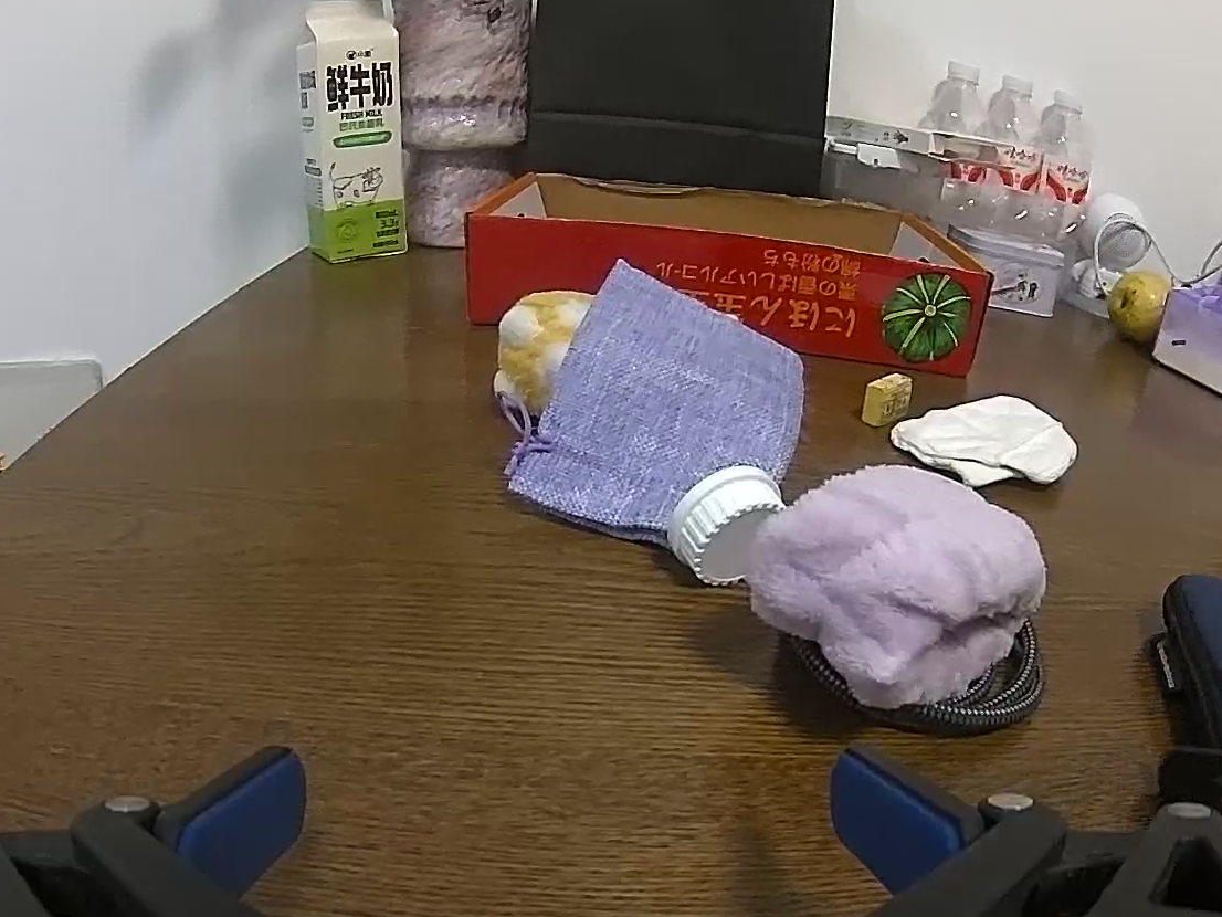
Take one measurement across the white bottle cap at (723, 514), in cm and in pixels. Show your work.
Real size ≈ 3.9 cm
Edges: (691, 571), (752, 466)
Size in pixels = √((752 - 691)² + (571 - 466)²) = 121 px
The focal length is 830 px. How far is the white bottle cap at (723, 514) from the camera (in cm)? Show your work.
Distance = focal length · real size / size in pixels = 830 · 3.9 / 121 = 26.8 cm
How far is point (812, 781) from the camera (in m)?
0.20
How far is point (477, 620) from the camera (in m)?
0.26
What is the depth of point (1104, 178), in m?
0.68
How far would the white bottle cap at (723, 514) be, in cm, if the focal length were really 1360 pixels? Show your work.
Distance = focal length · real size / size in pixels = 1360 · 3.9 / 121 = 43.8 cm
